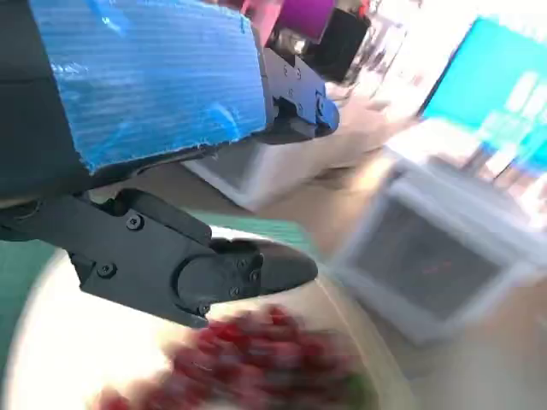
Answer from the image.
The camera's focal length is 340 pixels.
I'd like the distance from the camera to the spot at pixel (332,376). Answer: 23.1 cm
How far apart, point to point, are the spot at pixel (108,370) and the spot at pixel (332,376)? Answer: 14.8 cm
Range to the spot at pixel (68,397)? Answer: 18.5 cm
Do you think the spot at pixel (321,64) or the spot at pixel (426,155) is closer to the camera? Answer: the spot at pixel (426,155)
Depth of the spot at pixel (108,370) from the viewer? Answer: 21.3 cm
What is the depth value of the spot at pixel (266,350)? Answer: 22.1 cm
